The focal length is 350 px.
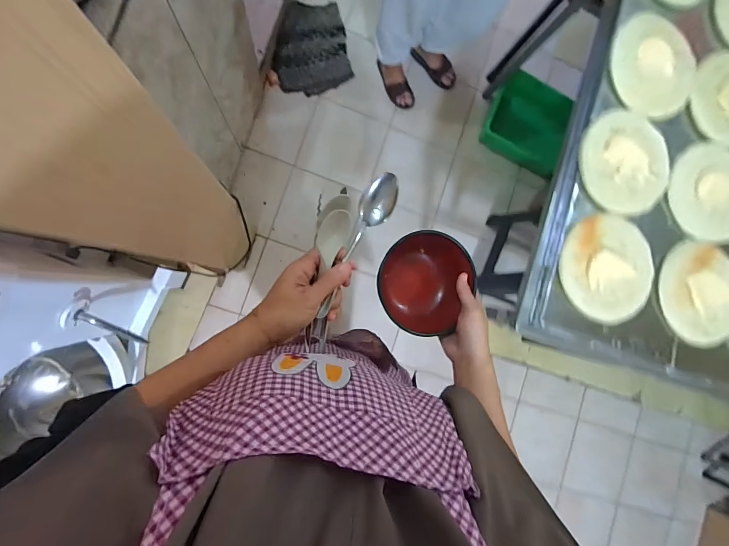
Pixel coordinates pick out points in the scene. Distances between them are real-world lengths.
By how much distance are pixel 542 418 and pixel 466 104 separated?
1422 mm

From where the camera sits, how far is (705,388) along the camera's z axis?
0.771m

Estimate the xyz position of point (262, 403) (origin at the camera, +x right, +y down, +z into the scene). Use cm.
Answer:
(-6.3, 8.1, 21.5)

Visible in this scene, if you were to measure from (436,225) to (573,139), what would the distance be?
75.1cm

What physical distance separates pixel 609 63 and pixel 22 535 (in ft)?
3.312

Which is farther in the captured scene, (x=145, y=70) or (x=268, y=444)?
(x=145, y=70)

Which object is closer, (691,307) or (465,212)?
(691,307)

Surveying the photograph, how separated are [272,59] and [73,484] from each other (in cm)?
151.8

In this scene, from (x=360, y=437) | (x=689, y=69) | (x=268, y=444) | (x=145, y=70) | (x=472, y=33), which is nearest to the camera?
(x=268, y=444)

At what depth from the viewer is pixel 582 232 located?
644mm

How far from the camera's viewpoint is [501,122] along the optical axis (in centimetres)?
154.9

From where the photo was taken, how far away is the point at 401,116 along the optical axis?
4.732ft

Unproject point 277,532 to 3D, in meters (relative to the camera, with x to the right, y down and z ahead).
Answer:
(-0.039, 0.116, 0.156)

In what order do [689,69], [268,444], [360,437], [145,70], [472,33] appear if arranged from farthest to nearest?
[472,33] > [689,69] > [145,70] > [360,437] > [268,444]

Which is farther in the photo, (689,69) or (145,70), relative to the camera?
(689,69)

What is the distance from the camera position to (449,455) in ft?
0.782

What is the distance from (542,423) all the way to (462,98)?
4.841ft

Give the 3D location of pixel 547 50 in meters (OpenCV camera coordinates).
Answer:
(0.788, -0.959, 1.500)

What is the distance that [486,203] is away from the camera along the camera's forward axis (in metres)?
1.542

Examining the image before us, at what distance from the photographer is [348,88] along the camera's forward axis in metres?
1.413

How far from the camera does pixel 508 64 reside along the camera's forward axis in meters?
1.422

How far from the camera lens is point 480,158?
1530mm

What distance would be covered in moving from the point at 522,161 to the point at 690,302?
0.953 meters
